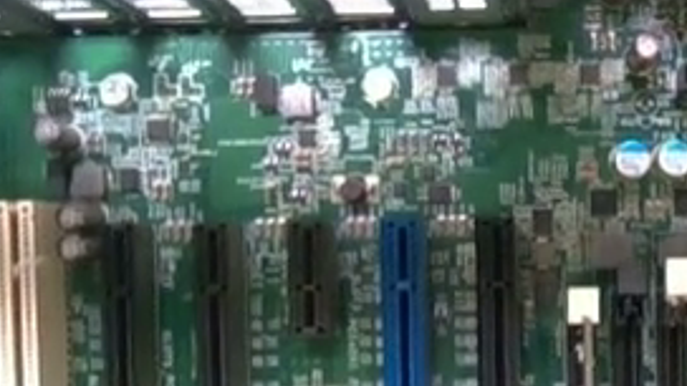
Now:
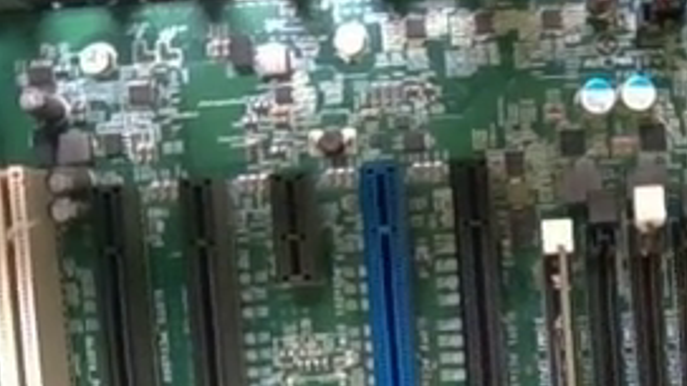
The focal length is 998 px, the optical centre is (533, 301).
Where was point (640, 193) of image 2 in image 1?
[671, 264]
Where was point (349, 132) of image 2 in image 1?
[373, 179]
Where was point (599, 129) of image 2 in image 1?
[632, 191]
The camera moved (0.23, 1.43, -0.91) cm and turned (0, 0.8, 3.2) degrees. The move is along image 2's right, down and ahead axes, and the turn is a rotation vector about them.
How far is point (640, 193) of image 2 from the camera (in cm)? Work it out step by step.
Match in image 1: (671, 264)
Lens distortion: small
Corrected for the turn = (671, 264) rotated by (0, -0.8, -3.2) degrees = (655, 257)
Parallax in y = 257 − 193 = 64 px
Pixels from centre = 257 − 301 = -44 px
Depth = (focal length × move down − pixels from centre × move ahead) ÷ parallax = (998 × 1.43 − (-44) × (-0.91)) ÷ 64 = (1427.14 − 40.04) ÷ 64 = 1387.1 ÷ 64 = 21.7 cm
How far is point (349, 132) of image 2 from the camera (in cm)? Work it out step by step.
Match in image 1: (373, 179)
Lens distortion: small
Corrected for the turn = (373, 179) rotated by (0, -0.8, -3.2) degrees = (352, 188)
Parallax in y = 188 − 132 = 56 px
Pixels from centre = 188 − 301 = -113 px
Depth = (focal length × move down − pixels from centre × move ahead) ÷ parallax = (998 × 1.43 − (-113) × (-0.91)) ÷ 56 = (1427.14 − 102.83) ÷ 56 = 1324.31 ÷ 56 = 23.6 cm
